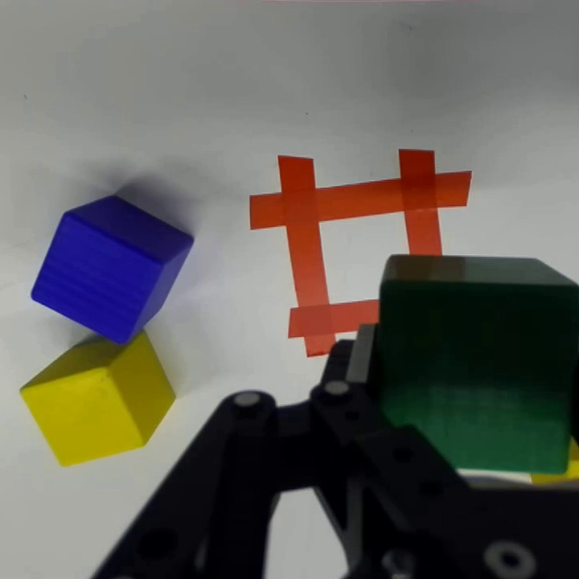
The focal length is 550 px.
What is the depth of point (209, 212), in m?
0.300
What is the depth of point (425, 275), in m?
0.149
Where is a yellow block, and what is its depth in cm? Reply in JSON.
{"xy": [92, 407], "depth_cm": 28.2}
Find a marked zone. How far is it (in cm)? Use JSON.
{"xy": [359, 199], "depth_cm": 29.6}
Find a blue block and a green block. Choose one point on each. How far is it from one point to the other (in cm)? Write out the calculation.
Blue block: pixel (107, 269), depth ≈ 25.8 cm
Green block: pixel (485, 377), depth ≈ 14.3 cm
Offset in the image plane ≈ 15.4 cm
Depth offset = 25.8 − 14.3 = 11.5 cm
Distance = √(offset in the image plane² + depth offset²) = √(15.4² + 11.5²) = 19.2 cm
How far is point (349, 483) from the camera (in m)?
0.103
